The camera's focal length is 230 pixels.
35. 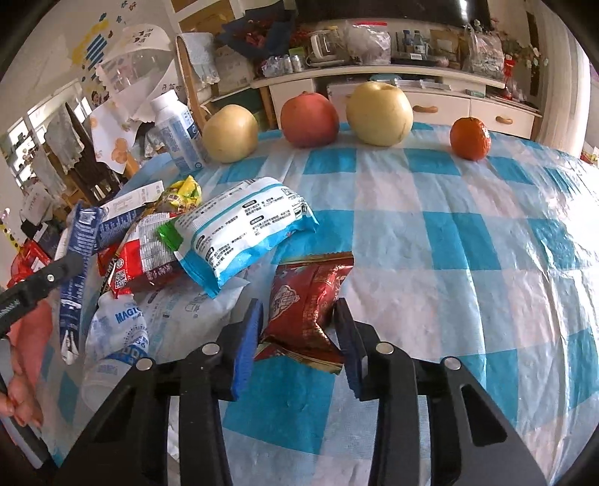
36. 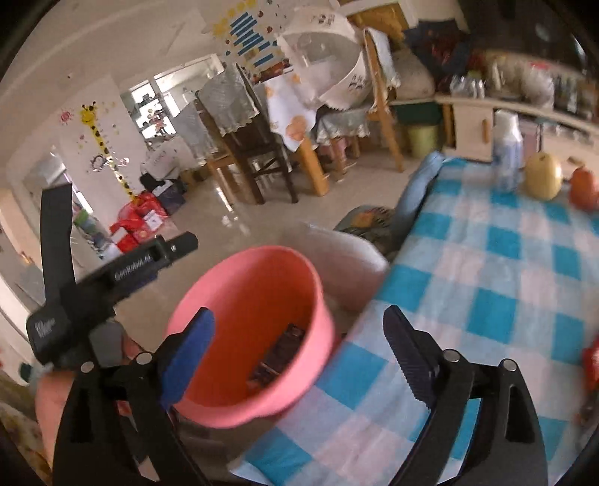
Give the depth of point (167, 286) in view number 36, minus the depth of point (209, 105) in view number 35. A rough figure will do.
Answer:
282 mm
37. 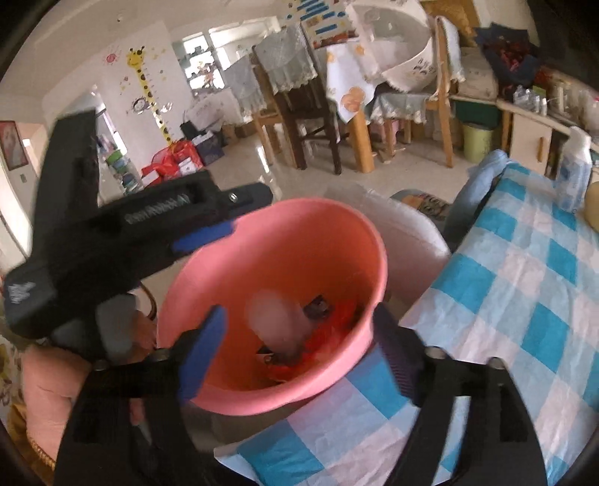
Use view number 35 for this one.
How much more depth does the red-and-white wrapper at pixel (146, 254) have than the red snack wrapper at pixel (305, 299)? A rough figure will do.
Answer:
30 mm
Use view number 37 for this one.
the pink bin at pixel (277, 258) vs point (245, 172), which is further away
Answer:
Point (245, 172)
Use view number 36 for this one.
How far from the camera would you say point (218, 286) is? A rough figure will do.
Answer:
315 mm
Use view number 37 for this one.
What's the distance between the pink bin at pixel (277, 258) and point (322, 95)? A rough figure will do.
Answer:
1105 mm
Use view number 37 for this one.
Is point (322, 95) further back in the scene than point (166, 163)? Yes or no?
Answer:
No
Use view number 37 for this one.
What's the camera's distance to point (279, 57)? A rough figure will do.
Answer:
900 mm
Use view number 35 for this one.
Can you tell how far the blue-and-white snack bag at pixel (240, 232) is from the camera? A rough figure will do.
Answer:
136 mm
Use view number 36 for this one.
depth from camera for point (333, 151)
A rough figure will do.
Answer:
1522 mm
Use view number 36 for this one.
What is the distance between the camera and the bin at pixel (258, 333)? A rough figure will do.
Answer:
354 mm
